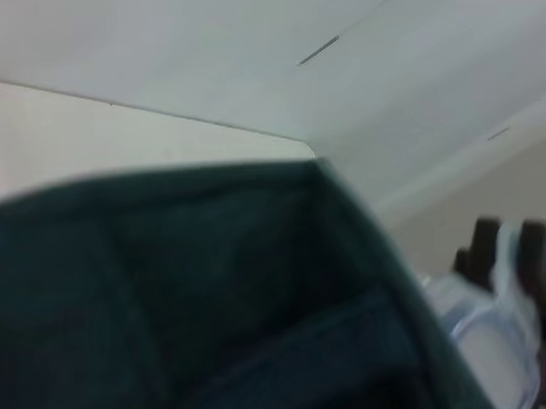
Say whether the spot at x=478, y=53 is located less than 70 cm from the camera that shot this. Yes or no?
No
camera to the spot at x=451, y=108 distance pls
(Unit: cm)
104.7
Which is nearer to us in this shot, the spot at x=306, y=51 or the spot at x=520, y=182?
spot at x=306, y=51
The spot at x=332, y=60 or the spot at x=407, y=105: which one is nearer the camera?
spot at x=332, y=60
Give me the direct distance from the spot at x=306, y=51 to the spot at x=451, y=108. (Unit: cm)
41.4
